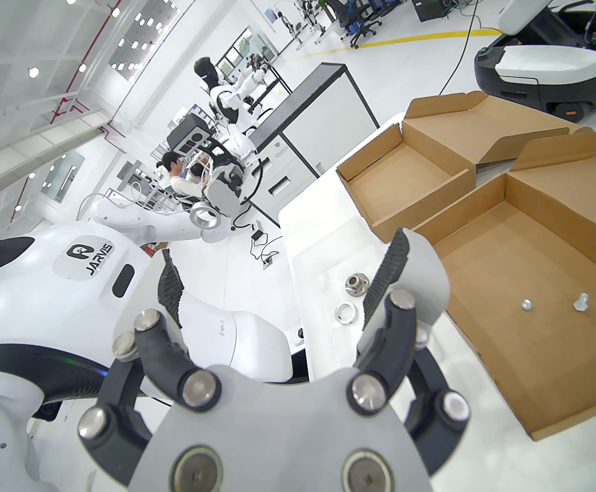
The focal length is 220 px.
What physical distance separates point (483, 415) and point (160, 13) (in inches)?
265.33

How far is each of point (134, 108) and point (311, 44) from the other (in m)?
4.243

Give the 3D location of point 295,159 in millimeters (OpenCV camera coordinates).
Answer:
(35, -353, 1000)

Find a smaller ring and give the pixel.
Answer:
(347, 312)

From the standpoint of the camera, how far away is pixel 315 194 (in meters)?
0.857

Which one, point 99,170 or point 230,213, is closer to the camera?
point 230,213

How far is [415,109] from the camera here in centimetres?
61.4

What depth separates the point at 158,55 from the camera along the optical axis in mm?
4495

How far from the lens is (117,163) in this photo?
549.0cm

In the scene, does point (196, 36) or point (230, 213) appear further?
point (196, 36)

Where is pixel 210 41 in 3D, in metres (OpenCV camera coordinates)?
(-1.555, -4.045, 4.402)

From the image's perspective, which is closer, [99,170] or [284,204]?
[284,204]

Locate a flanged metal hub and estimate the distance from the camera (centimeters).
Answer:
(356, 283), 48.6 centimeters

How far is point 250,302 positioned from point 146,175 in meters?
4.808

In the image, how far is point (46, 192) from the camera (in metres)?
4.958

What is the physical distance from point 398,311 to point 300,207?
0.830m

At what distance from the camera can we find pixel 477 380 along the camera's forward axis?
29.0cm

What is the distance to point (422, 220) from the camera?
0.475 meters

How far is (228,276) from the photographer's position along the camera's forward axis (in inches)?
110.88
